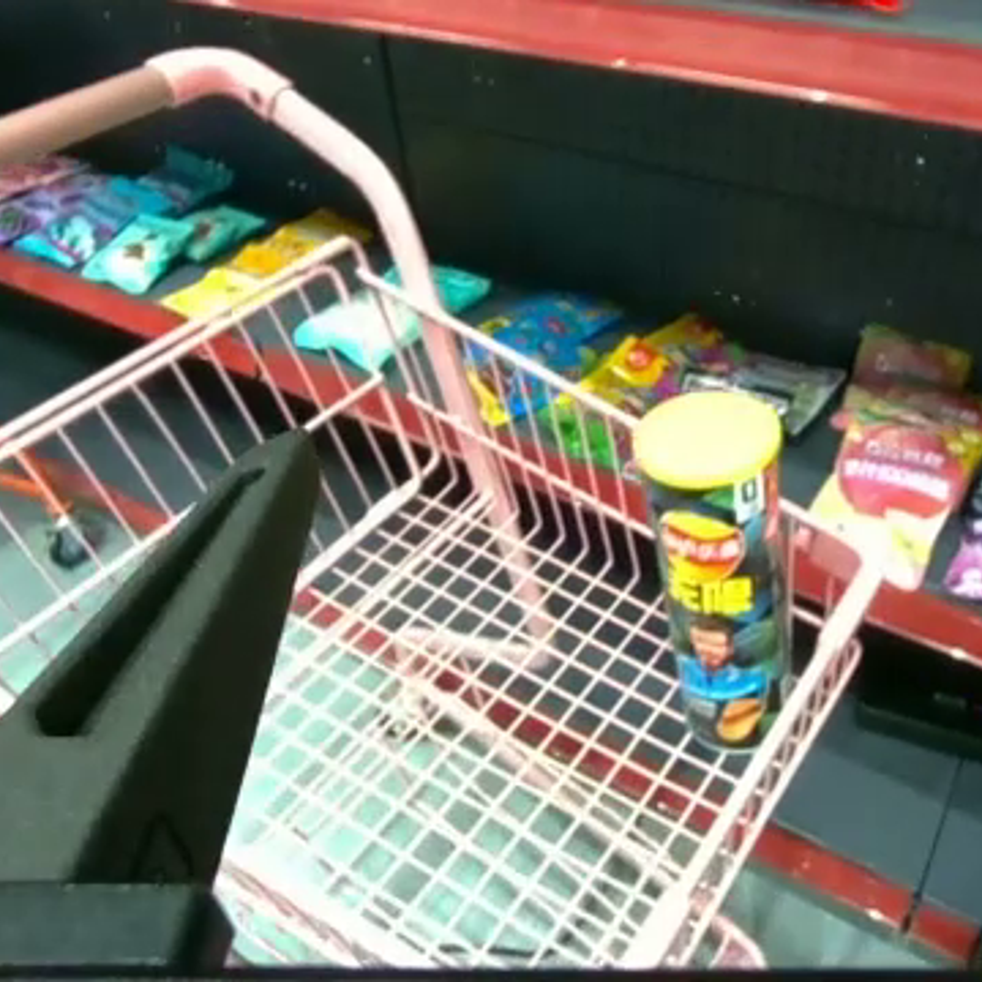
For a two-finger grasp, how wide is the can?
approx. 6.0 centimeters
